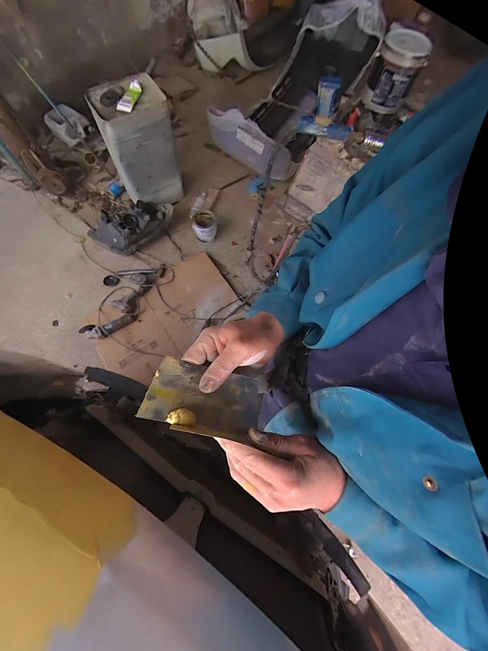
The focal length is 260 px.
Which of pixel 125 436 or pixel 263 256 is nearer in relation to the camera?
pixel 125 436

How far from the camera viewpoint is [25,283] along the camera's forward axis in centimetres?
163.3

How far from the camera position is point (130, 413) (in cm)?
74.4

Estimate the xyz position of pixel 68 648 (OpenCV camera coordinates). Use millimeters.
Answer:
(-178, 327, 262)

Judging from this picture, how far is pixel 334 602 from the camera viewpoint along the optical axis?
2.450 feet

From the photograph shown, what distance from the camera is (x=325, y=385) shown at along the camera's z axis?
1.100ft

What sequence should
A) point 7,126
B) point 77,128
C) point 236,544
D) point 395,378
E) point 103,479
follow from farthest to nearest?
point 77,128
point 7,126
point 236,544
point 103,479
point 395,378

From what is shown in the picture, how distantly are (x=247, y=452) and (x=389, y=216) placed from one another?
284 mm

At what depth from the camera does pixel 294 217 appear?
3.806ft

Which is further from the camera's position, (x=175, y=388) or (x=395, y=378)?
(x=175, y=388)

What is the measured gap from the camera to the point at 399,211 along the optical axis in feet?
0.82

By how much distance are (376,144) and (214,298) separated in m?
1.09

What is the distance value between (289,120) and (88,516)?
8.960ft

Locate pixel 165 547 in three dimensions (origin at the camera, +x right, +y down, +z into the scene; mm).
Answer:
(-106, 301, 351)

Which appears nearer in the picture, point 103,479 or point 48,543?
point 48,543

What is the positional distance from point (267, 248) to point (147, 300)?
877mm

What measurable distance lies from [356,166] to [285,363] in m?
0.86

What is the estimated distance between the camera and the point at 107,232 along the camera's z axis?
1.62 metres

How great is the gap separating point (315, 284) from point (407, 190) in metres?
0.13

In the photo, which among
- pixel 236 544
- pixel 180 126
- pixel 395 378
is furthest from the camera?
pixel 180 126

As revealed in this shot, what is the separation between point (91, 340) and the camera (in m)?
1.56

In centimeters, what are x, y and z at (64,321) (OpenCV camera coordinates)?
(-110.0, -2.6, 157.8)

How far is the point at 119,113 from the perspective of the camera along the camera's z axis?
1326 millimetres
